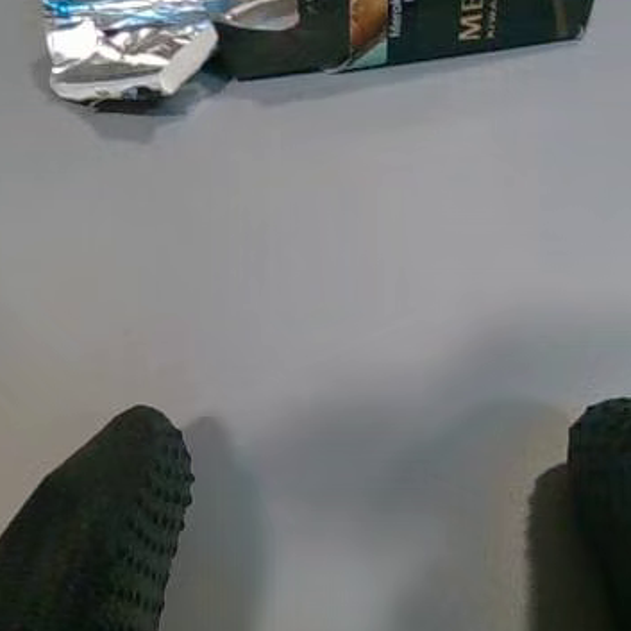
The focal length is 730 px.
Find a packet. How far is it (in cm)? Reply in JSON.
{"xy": [136, 25], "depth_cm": 16.0}
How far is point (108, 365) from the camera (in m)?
0.122
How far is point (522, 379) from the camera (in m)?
0.113
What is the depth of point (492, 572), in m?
0.099
